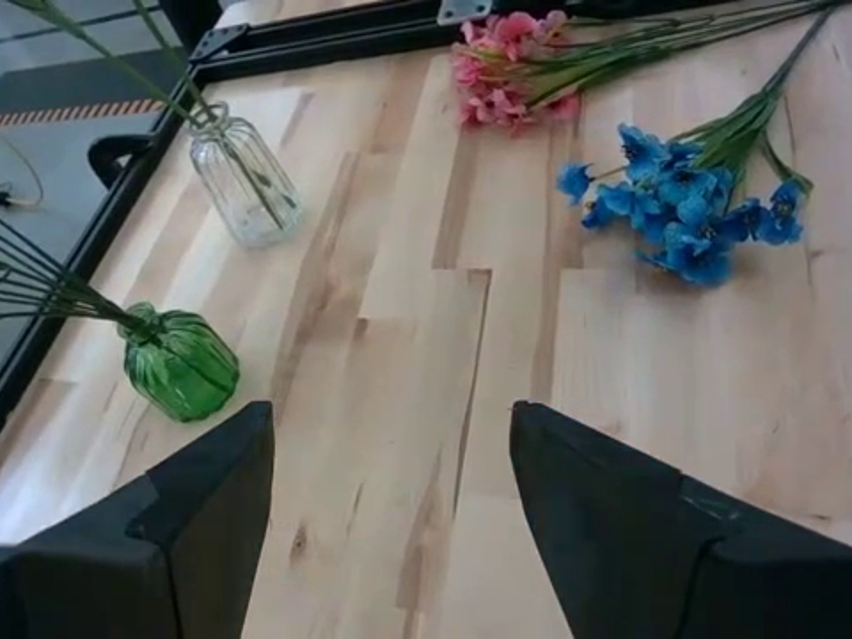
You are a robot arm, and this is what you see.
Operator: Exercise: find the lateral displacement from the fingertips to the green vase. Answer in inches.
Robot: 4.5 inches left
Operator: Teleop check — nudging the hand 5 inches forward, would it still be short of the green vase?
Robot: yes
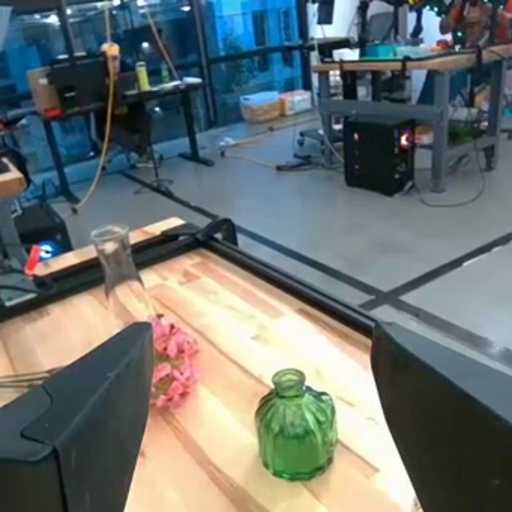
Operator: Exercise: find the lateral displacement from the fingertips to the green vase. Answer in inches.
Robot: 1.6 inches right
Operator: Teleop check — nudging the hand 10 inches forward, would it still be short of the green vase?
Robot: no
